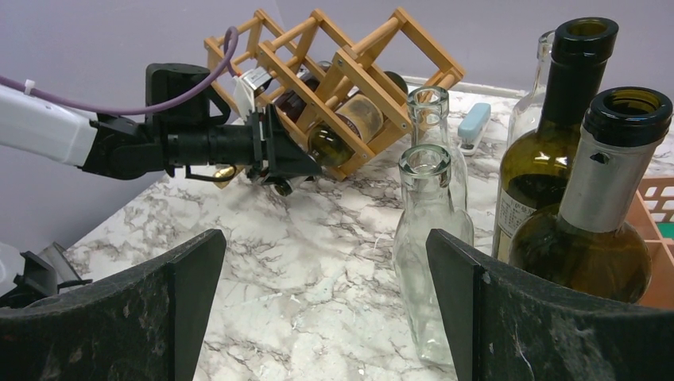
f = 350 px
- the wine rack near (354, 71) left-right relation to gripper: right
- the wine bottle near (576, 245) offset left or right of the fingertips (millimetres; positive means right): 134
- TCP to the wine bottle near (576, 245) along tool axis (millimetres): 16
- the wine rack near (354, 71) ahead of fingertips along the gripper's axis (millimetres): 278
